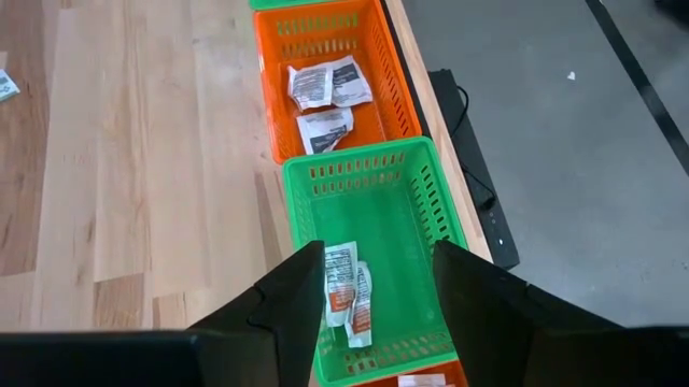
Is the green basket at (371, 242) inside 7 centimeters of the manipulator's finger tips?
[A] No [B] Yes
[A] No
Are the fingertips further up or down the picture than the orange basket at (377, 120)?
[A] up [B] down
[B] down
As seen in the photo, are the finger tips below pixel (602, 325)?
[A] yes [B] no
[B] no
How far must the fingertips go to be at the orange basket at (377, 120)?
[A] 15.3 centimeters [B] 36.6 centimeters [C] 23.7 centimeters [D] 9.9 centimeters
[C] 23.7 centimeters
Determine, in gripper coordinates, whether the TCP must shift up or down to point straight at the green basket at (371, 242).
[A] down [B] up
[A] down
